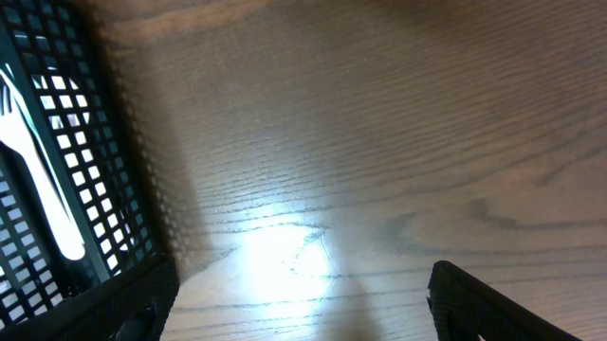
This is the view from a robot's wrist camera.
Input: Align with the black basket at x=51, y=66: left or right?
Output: left
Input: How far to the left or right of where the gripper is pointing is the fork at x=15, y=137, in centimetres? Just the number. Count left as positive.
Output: 23.8
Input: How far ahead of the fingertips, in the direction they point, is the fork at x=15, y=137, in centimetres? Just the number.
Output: 16.7
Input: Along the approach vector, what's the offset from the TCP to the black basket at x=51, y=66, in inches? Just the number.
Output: 5.0
